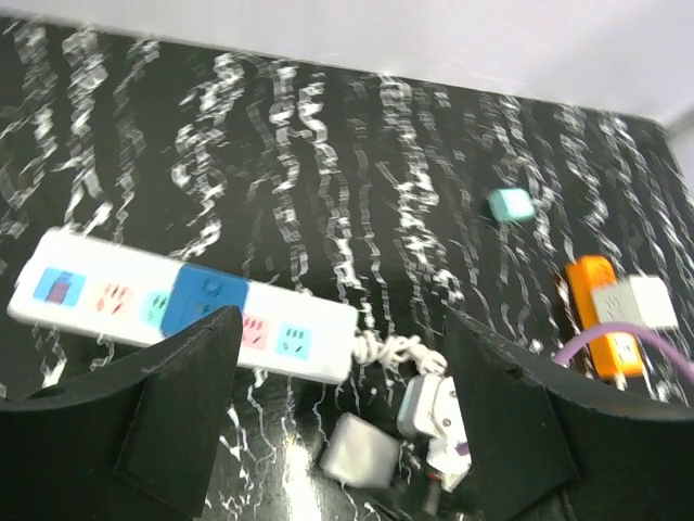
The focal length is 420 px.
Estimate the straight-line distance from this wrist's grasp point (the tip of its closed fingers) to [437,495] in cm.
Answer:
21.4

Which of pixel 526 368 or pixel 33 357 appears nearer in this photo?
pixel 526 368

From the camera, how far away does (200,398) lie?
0.355 feet

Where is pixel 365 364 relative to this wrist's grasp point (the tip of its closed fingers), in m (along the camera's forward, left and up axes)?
(0.308, -0.021, -0.088)

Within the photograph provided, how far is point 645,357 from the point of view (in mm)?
601

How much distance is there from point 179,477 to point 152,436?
0.067 feet

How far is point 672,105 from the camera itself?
0.803 meters

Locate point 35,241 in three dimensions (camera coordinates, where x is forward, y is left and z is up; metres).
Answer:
(0.394, 0.295, 0.022)

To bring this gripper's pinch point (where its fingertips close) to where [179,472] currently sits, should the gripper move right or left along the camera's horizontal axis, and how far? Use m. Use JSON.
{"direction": "left", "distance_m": 0.037}

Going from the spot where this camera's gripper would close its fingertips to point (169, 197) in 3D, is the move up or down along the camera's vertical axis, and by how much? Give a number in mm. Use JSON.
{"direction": "up", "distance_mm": 92}

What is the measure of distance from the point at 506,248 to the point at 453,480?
0.372 meters

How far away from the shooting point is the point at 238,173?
1.605 ft

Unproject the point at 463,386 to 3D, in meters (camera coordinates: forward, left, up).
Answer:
(0.127, -0.035, -0.037)

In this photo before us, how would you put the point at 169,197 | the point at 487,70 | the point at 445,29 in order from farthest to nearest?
1. the point at 487,70
2. the point at 445,29
3. the point at 169,197

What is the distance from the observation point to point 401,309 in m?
0.498

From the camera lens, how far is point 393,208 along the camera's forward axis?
54.5 cm

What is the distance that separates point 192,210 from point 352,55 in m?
0.321

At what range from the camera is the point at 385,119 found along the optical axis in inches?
23.42

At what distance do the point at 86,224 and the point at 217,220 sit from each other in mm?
126

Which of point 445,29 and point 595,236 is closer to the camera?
point 445,29

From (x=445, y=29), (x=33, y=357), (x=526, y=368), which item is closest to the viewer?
(x=526, y=368)

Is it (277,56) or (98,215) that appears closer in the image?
(98,215)

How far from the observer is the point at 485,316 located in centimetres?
53.4

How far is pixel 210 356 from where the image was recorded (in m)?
0.116

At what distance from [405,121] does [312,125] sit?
5.59 inches

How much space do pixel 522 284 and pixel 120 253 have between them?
1.585 ft

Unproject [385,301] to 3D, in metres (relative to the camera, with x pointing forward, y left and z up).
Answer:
(0.495, -0.043, -0.043)
